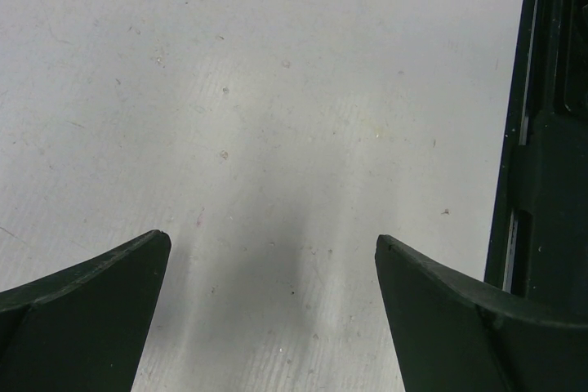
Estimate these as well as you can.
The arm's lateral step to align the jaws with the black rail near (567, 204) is 22.3 centimetres to the right.
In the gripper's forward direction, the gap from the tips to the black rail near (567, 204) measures 8.8 centimetres.
